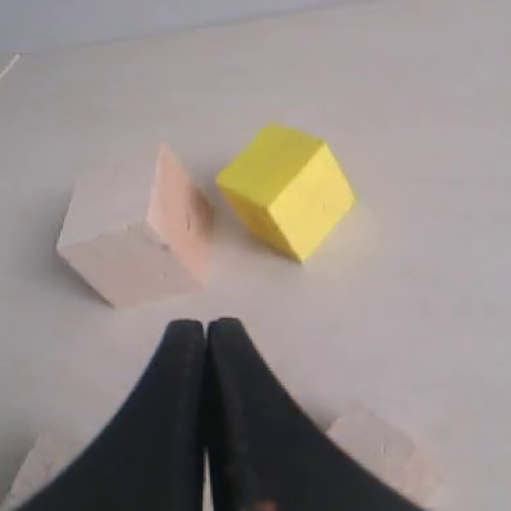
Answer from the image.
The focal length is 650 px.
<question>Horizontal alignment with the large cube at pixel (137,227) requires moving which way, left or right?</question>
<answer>Left</answer>
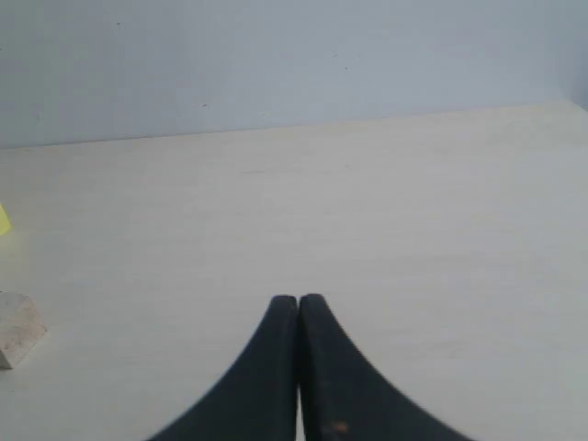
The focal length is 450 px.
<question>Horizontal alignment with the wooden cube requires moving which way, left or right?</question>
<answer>Left</answer>
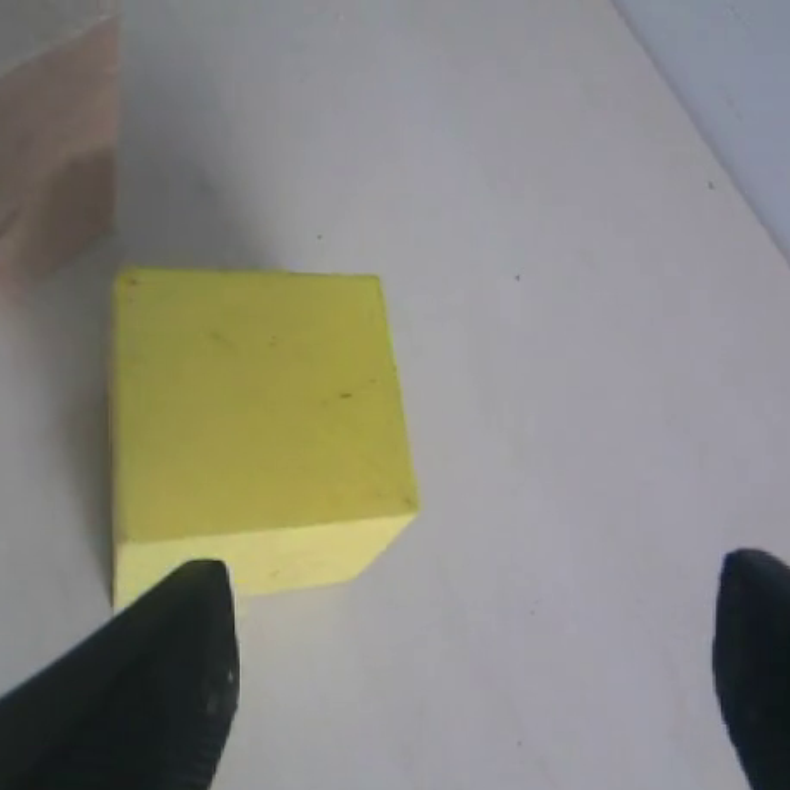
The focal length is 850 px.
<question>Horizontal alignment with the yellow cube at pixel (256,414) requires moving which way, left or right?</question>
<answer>Left</answer>
